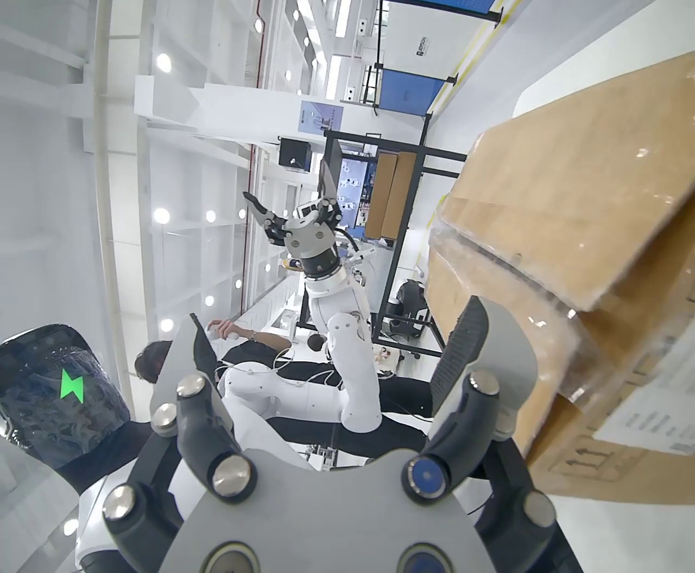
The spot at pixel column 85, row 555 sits 28.0 cm from the camera.
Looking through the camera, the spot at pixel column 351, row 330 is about 46.7 cm away.
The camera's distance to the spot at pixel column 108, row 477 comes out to 35.3 cm.
